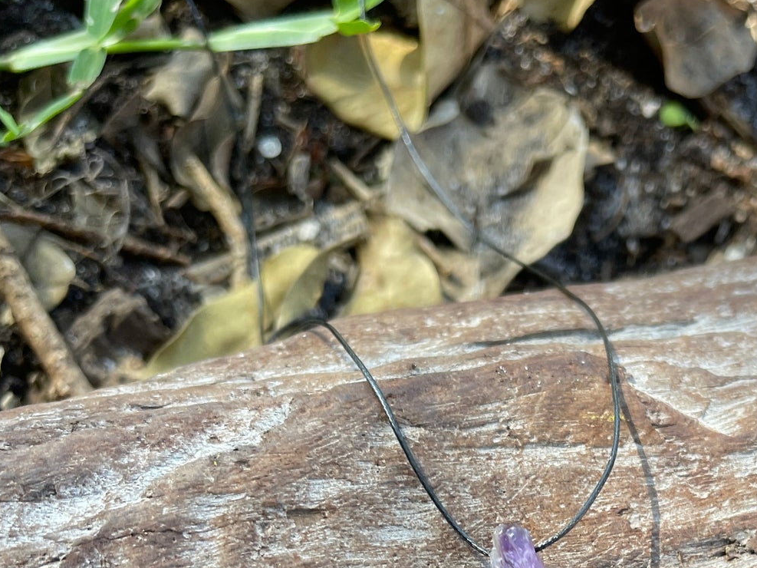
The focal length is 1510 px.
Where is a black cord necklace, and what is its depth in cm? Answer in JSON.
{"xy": [514, 546], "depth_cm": 24.7}
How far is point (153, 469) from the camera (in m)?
0.246
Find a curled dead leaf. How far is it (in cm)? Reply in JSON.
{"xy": [496, 173], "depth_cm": 32.8}
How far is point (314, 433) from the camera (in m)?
0.252
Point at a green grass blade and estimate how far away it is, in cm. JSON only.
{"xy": [274, 33], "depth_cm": 29.8}
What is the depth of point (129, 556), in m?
0.241
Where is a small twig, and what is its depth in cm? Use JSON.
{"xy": [88, 236], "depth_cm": 31.7}
